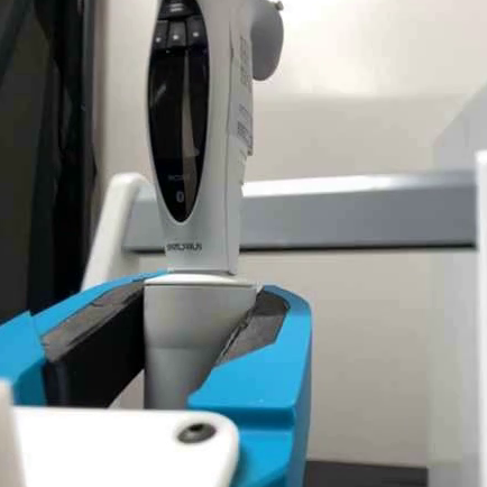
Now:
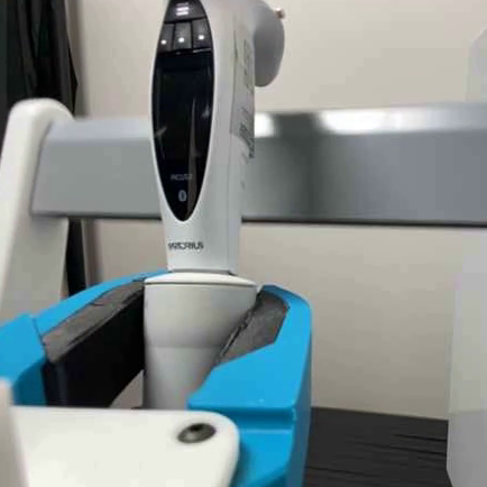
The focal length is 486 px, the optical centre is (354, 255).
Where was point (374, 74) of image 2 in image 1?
[358, 163]
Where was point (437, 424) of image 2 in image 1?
[422, 471]
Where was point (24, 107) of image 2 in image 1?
[120, 178]
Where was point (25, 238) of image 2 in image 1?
[117, 267]
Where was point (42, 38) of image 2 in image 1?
[70, 134]
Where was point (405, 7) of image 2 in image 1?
[382, 111]
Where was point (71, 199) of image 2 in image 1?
[153, 240]
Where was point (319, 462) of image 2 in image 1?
out of view
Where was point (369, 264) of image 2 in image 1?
[357, 323]
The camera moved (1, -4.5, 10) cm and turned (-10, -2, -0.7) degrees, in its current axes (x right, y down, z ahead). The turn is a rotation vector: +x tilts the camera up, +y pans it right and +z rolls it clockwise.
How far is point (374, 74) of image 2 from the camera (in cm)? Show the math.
Match in image 1: (358, 163)
Lens distortion: small
With the camera's turn undone = (358, 163) rotated by (10, 2, 0.7) degrees = (377, 71)
Shift in x = 377 − 374 = 3 px, too small to triangulate
Depth ≈ 76.6 cm
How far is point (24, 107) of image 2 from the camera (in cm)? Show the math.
Match in image 1: (120, 178)
Lens distortion: too large to triangulate
Depth ≈ 25.1 cm
